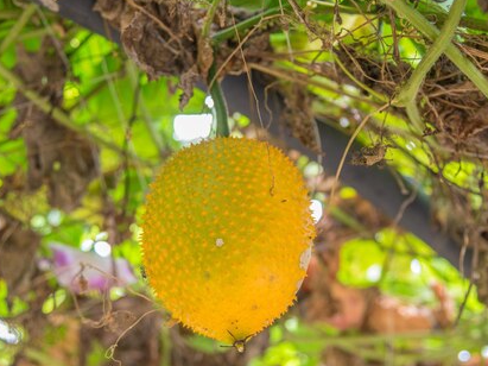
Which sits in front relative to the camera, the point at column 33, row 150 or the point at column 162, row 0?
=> point at column 162, row 0
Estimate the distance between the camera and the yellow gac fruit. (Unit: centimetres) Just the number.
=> 75.7
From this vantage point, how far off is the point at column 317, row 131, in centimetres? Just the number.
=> 99.7
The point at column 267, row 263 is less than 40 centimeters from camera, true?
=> No.
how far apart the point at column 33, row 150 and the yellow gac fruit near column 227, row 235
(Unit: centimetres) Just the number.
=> 42.4
